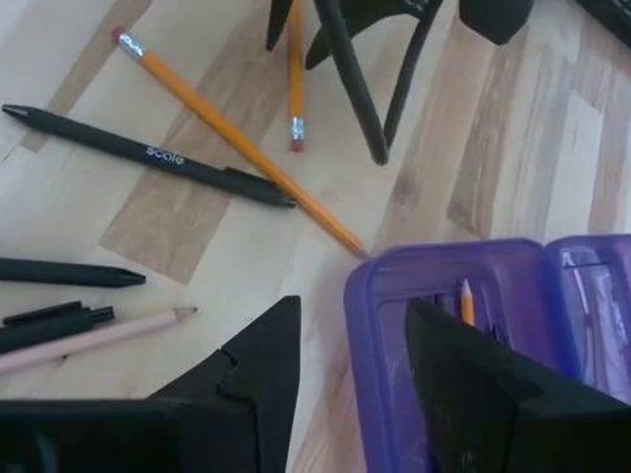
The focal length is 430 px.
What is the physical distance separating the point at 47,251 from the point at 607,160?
1.421 feet

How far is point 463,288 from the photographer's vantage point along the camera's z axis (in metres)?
0.275

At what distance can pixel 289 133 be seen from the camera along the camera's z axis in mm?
258

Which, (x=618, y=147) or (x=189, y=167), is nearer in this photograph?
(x=189, y=167)

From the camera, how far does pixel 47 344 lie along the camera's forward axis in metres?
0.182

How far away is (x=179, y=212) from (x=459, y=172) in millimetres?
195

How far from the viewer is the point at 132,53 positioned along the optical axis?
8.98 inches

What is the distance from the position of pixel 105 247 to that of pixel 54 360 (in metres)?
0.054

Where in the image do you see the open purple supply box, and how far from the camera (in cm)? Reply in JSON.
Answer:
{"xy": [485, 309], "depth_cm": 28.1}

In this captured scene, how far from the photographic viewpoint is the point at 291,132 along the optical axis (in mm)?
258

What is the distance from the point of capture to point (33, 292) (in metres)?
0.188

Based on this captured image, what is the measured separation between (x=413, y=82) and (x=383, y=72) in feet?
0.082

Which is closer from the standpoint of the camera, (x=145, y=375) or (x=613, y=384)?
(x=145, y=375)

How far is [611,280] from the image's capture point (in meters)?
0.345

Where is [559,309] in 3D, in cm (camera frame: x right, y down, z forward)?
(15.3, 4.6, 26.7)

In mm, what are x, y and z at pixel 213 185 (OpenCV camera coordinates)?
(-55, -27, 228)

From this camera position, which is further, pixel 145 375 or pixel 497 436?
pixel 145 375

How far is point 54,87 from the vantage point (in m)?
0.210
